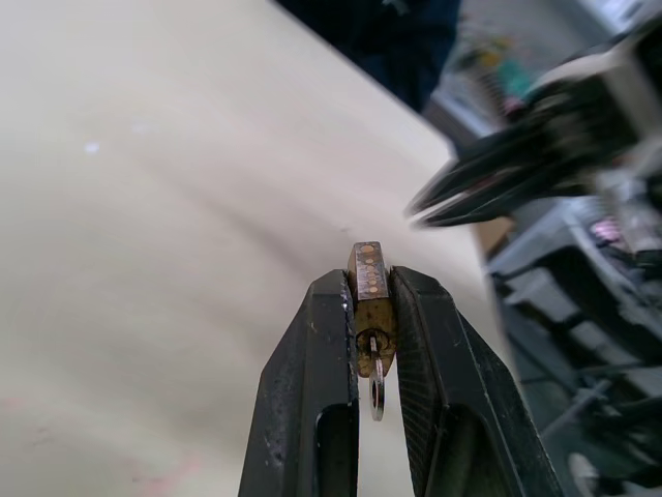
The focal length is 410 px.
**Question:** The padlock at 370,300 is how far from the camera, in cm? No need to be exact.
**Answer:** Its depth is about 9 centimetres.

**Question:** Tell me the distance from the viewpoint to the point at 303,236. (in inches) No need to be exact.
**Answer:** Roughly 9 inches from the viewpoint.

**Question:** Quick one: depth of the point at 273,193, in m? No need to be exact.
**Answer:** Looks like 0.24 metres.

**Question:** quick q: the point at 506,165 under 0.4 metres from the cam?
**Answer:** yes

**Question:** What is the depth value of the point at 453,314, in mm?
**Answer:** It's roughly 75 millimetres from the lens.

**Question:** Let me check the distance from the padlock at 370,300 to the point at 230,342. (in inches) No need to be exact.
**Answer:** About 3 inches.

